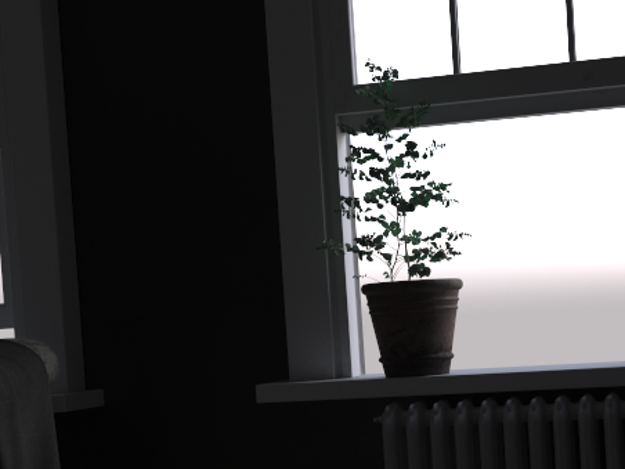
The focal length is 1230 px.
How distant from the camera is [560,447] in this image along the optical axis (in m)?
4.05

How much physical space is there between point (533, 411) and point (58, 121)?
89.7 inches

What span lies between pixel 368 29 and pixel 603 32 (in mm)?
877

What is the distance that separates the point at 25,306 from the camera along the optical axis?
5.05 meters

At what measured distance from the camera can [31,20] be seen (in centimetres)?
510

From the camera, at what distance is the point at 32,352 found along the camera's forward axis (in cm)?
407

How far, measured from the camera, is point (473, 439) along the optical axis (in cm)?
435

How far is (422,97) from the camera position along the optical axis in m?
4.57

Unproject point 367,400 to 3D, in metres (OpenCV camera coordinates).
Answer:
(0.21, 0.64, 4.70)

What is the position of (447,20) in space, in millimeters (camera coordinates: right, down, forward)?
(499, -783, 4583)

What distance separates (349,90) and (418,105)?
0.27 meters

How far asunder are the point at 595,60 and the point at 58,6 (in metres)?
2.20

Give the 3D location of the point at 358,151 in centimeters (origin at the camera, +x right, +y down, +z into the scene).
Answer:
(17, -29, 439)

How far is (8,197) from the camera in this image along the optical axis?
513cm

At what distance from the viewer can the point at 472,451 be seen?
14.0ft

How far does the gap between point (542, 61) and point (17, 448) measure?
88.3 inches

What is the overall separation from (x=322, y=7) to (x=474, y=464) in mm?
1792

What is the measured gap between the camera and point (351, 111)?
4663 millimetres
